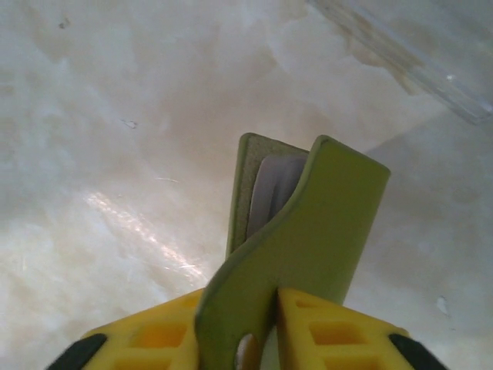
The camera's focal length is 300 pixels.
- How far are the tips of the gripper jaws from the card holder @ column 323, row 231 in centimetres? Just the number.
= 3.4
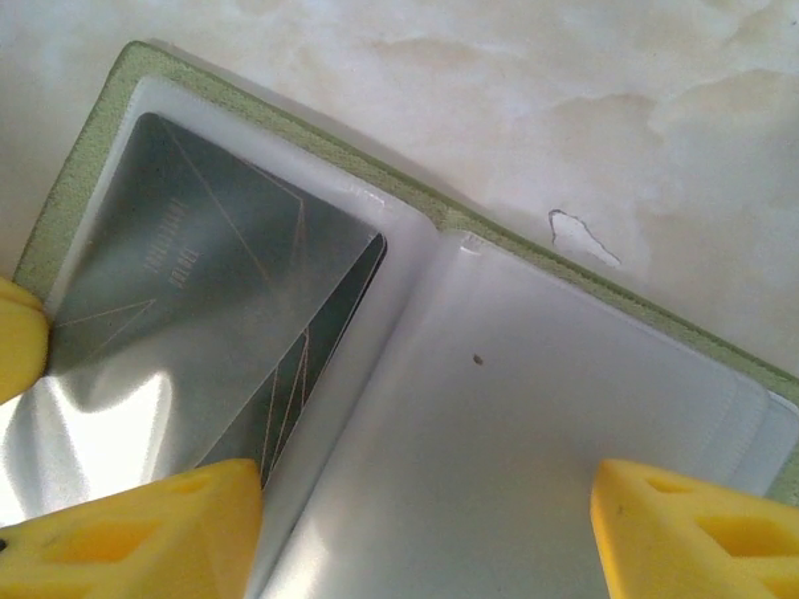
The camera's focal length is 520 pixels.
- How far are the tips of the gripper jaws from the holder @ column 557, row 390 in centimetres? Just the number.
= 3.0
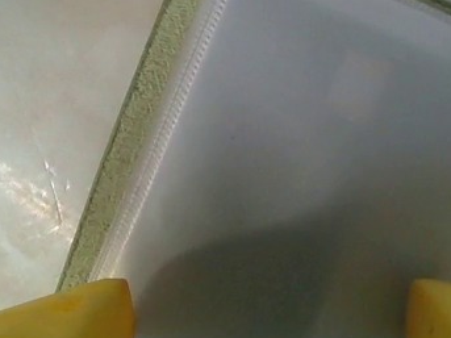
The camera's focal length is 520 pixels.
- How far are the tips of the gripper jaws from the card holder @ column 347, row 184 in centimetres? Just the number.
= 2.6
